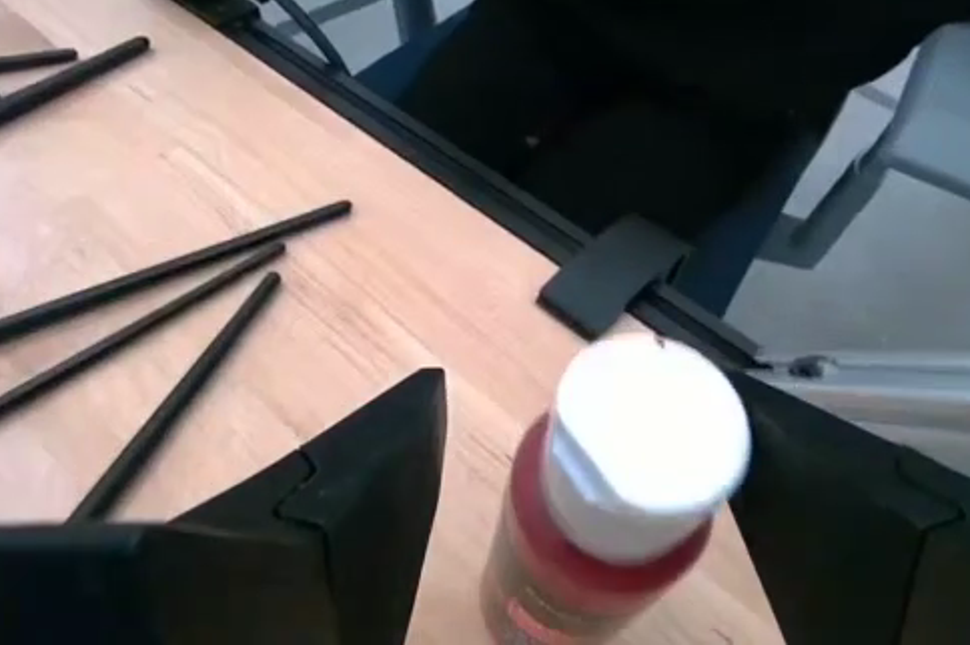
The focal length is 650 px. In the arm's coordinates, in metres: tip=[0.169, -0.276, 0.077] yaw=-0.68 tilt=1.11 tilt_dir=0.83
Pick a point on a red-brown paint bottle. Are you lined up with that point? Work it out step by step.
Red-brown paint bottle: at (622, 495)
Spot straight below the gripper: (582, 403)
Offset right in the picture ≈ 0.002 m
Offset up in the picture ≈ -0.023 m
Picture right, in the arm's axes = (cos(yaw), sin(yaw)) = (cos(-0.68), sin(-0.68)) = (0.778, -0.629)
Picture up, in the arm's axes = (-sin(yaw), cos(yaw)) = (0.629, 0.778)
Move = offset right · picture right + offset up · picture up = 0.002 · (0.778, -0.629) + (-0.023) · (0.629, 0.778) = (-0.013, -0.019) m
Goal = tip + move = (0.169, -0.276) + (-0.013, -0.019) = (0.156, -0.295) m
Length of the move = √((-0.013)² + (-0.019)²) = 0.023 m
Lined up (within 0.02 m)? 0.023 ≥ 0.02, so no
